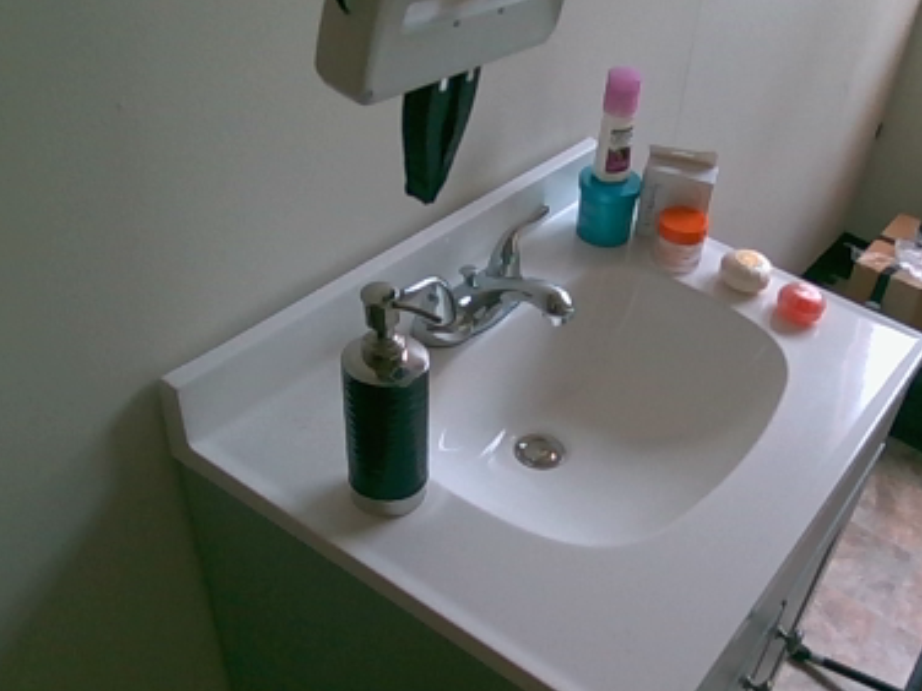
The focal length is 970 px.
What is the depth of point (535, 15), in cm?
62.6
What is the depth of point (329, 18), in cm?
51.6
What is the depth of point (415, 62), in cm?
55.0
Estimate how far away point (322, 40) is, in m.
0.524
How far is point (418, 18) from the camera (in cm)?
53.4
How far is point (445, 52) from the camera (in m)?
0.568
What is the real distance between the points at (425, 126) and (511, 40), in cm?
7.7
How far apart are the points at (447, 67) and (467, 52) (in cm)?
1.8
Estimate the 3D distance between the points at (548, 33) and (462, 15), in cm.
10.1
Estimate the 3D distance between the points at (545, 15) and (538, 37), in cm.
1.5
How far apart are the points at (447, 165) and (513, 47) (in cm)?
8.8
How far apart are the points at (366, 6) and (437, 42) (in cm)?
6.1
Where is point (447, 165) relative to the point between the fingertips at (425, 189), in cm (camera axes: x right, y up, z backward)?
1.8, 1.3, 1.4
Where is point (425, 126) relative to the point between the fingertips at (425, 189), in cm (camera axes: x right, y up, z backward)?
0.9, 2.9, 4.7
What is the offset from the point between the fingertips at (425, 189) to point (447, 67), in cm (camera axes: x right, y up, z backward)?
2.9, 5.2, 8.8
